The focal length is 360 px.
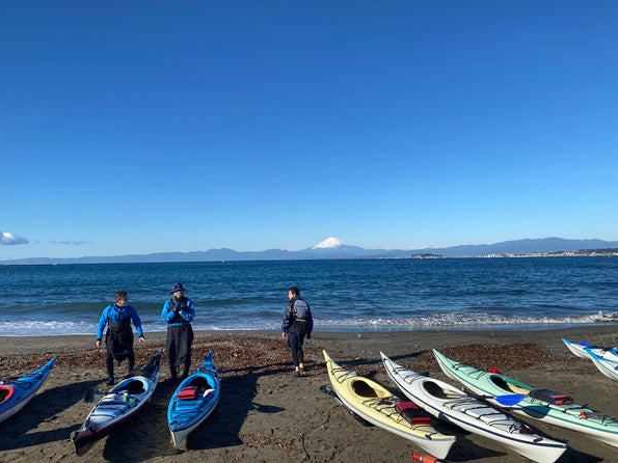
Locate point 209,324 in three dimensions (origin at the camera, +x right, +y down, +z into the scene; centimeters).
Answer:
(-547, 513, 1970)

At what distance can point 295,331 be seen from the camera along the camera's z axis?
9059 mm

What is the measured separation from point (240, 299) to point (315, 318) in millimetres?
10166

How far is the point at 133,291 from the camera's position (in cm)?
3927

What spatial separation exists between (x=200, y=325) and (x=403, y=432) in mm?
15645

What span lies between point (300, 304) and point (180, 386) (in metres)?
3.25

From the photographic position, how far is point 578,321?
1942 cm

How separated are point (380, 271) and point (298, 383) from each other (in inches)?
2861

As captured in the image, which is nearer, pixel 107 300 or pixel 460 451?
pixel 460 451

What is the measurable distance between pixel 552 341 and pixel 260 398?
489 inches

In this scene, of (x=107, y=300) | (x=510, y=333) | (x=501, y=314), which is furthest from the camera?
(x=107, y=300)

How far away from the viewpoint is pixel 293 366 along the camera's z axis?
10260 millimetres

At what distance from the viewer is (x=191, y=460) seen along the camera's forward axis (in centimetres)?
542

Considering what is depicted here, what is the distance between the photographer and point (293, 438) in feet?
20.0

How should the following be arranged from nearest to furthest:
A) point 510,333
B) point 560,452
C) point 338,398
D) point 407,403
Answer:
point 560,452 → point 407,403 → point 338,398 → point 510,333

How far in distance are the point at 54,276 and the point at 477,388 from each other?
275 feet

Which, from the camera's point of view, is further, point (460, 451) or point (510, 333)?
point (510, 333)

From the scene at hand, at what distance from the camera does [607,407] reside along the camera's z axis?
24.5 feet

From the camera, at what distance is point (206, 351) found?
12054mm

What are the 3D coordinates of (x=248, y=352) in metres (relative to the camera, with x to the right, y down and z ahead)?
(-2.01, 4.05, 11.97)

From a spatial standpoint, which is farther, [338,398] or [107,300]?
[107,300]

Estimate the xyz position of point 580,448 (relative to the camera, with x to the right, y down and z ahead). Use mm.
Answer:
(4347, 3498, 5746)

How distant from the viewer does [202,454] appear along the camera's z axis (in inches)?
220
